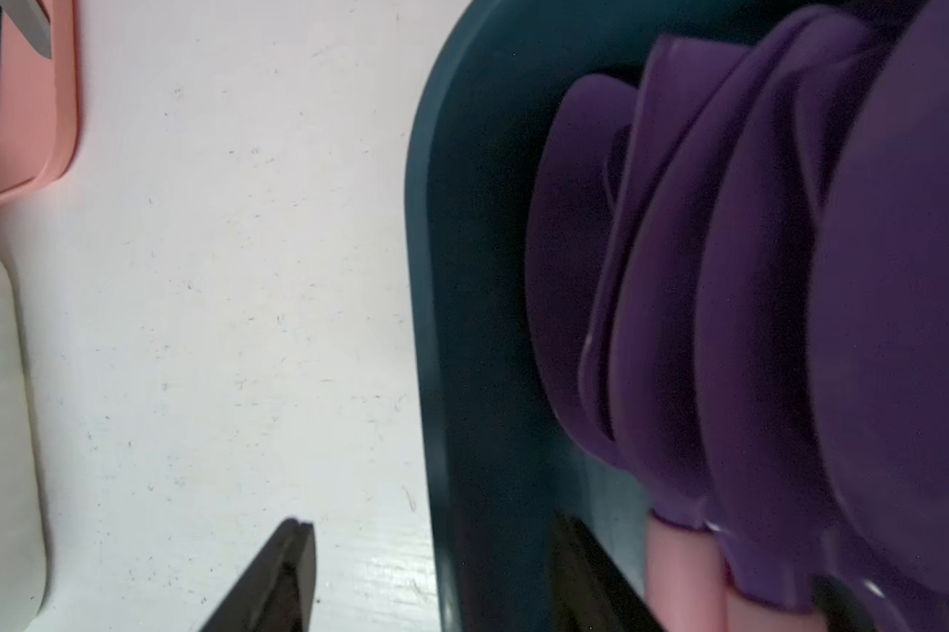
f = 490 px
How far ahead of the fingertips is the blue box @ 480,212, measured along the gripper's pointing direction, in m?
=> Approx. 0.053 m.
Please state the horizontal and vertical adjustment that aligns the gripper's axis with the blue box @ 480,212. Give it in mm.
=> You'd move 13 mm to the right and 44 mm up.
